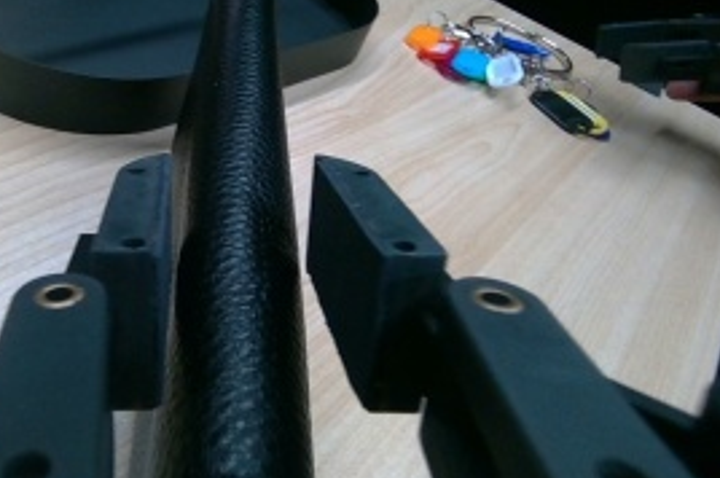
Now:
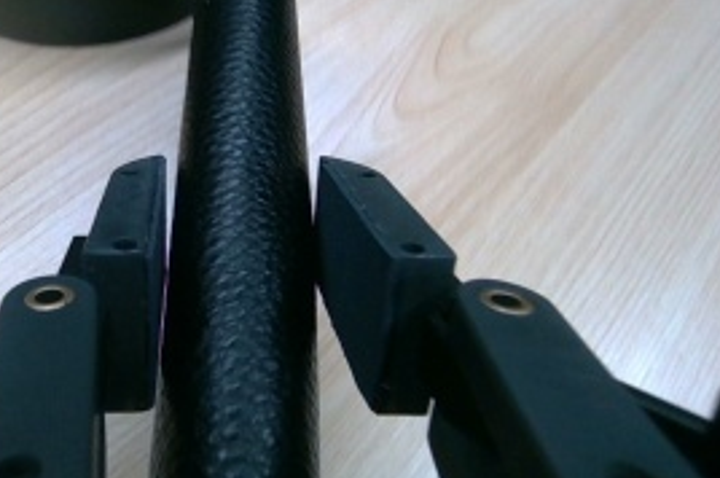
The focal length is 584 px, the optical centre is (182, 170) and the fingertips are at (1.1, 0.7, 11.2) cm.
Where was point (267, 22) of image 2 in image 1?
[267, 107]
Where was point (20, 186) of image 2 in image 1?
out of view
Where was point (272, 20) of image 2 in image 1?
[270, 107]
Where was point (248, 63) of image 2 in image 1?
[252, 132]
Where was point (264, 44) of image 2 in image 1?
[265, 121]
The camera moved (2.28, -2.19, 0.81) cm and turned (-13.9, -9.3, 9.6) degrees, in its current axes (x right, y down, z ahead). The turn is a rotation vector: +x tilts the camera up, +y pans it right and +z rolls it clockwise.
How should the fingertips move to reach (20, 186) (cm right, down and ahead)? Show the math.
Same point in image 1: out of view, so can't triangulate
Estimated depth: about 20.0 cm
Right of the camera = (x - centre x) * depth / focal length = (20 - 182) * 20.0 / 584 = -5.5 cm
Down from the camera = (y - centre y) * depth / focal length = (186 - 170) * 20.0 / 584 = 0.5 cm
Offset = (right, down, depth) - fingertips = (-5.5, 0.5, 20.0) - (1.1, 0.7, 11.2) = (-6.6, -0.2, 8.8) cm
Between the fingers? no
